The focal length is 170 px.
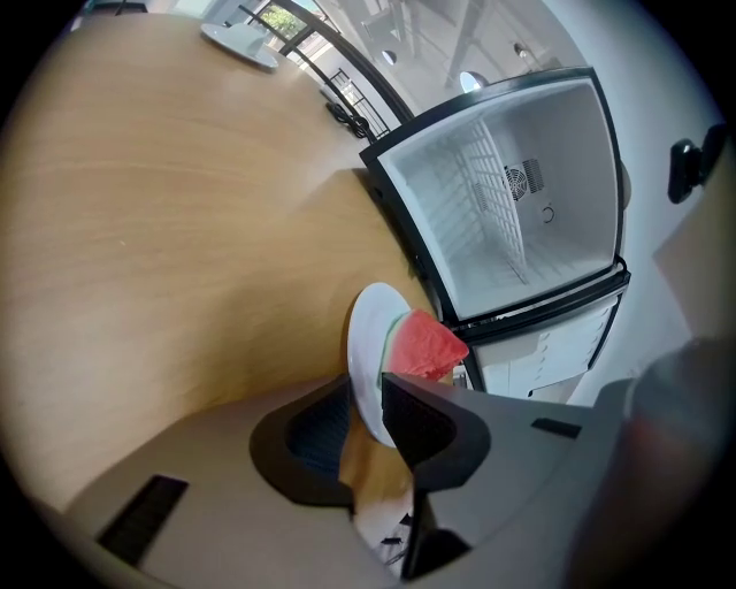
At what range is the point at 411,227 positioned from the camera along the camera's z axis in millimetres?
282

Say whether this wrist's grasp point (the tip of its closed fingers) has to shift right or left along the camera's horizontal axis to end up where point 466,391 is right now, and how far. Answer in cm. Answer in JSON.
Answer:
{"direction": "right", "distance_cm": 3.9}

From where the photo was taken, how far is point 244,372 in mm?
64

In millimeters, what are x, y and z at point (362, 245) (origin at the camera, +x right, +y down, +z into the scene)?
(-2, -51, 195)

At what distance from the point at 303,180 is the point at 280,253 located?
0.287ft

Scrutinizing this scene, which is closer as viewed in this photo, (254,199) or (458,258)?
(254,199)

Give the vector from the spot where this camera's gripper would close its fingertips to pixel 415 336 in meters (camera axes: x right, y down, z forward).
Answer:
(0.036, -0.013, 0.036)

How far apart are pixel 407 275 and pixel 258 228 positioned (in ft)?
0.84

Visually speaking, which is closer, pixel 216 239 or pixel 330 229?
pixel 216 239

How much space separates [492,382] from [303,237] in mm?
531

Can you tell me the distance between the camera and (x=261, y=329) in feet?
0.25

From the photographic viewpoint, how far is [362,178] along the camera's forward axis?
28.2 cm

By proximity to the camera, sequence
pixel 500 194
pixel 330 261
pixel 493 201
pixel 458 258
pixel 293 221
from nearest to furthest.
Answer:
1. pixel 293 221
2. pixel 330 261
3. pixel 500 194
4. pixel 493 201
5. pixel 458 258

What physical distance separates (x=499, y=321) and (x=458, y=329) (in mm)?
97

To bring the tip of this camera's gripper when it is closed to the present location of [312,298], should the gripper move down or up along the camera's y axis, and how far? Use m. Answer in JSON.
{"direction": "up", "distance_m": 0.048}

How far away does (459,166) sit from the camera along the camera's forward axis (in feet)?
1.14

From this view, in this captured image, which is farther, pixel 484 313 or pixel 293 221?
pixel 484 313

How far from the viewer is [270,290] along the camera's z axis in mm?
88

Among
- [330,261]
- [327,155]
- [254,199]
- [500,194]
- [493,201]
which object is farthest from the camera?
[493,201]

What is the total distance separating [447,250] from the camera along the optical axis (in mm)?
488

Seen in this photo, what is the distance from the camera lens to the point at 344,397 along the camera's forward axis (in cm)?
9.1

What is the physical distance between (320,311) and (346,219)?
0.12 meters

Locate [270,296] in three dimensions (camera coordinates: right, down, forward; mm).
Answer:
(-51, 3, 87)

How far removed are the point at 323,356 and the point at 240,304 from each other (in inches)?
2.26

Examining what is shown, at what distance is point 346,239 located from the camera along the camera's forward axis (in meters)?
0.17

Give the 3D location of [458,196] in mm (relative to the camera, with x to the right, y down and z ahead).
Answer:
(246, -247, 394)

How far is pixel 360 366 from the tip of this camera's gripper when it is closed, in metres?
0.02
